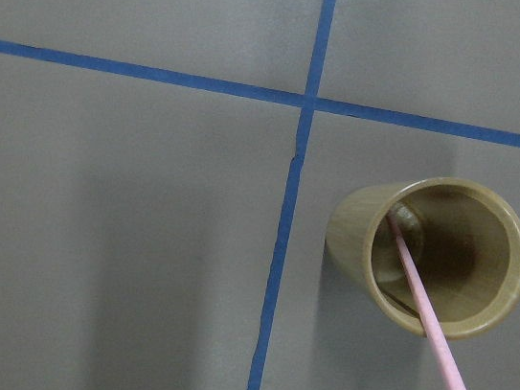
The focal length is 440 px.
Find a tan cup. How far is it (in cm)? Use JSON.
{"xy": [353, 240], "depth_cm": 24.9}
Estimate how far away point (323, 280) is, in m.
0.352
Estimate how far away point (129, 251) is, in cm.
35.7
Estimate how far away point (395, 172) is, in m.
0.350
